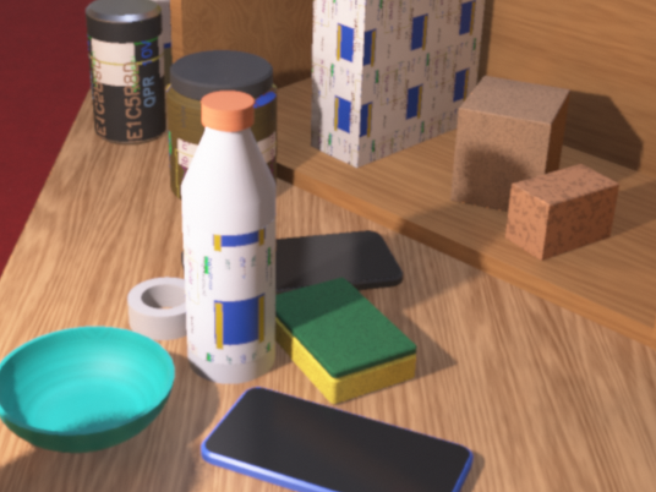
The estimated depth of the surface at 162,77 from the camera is 100 cm.
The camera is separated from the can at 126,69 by 97 cm.
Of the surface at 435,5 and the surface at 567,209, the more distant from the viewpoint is the surface at 435,5.
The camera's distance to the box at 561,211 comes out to 80 cm.
